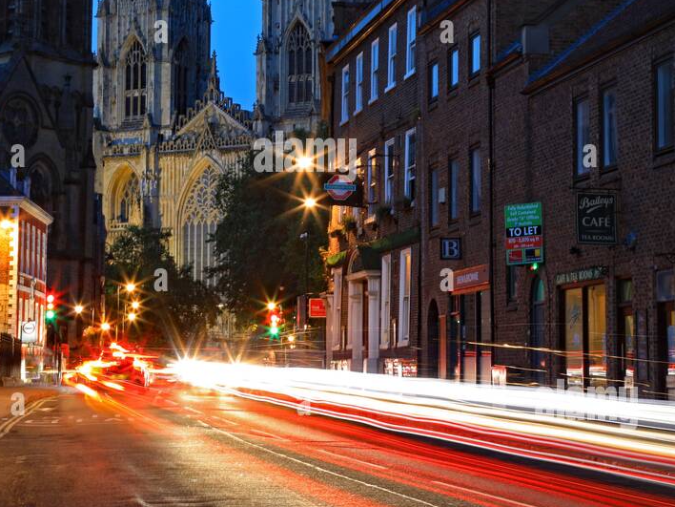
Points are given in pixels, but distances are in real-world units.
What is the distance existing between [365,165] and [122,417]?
22620 mm

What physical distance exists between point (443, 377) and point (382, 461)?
23102 millimetres

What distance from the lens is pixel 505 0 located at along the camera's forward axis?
37601 mm

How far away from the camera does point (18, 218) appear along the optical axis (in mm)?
72019

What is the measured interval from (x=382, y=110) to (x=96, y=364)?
2286 cm

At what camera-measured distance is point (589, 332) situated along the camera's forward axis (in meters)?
31.6

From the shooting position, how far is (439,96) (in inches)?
1680

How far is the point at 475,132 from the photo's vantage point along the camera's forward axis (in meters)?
39.3

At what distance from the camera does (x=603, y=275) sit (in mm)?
30436

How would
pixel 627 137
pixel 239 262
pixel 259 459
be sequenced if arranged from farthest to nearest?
1. pixel 239 262
2. pixel 627 137
3. pixel 259 459

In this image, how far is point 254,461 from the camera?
19.0 meters

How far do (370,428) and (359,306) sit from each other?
83.7 ft

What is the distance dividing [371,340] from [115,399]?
11279 millimetres

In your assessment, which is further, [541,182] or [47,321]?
[47,321]

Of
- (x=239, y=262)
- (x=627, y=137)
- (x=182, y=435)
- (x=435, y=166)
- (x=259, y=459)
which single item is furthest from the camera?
(x=239, y=262)

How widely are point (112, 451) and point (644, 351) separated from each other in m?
11.0

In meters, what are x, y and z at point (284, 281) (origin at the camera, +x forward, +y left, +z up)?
(78.55, 2.61, -1.36)

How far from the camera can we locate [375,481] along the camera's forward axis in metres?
16.4

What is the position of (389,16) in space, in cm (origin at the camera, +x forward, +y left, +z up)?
(4793, -157, 713)

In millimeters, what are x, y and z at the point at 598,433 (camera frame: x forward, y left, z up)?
(22028, -3574, -2455)

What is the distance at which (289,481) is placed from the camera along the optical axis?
16265 millimetres

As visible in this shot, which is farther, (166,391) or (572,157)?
(166,391)
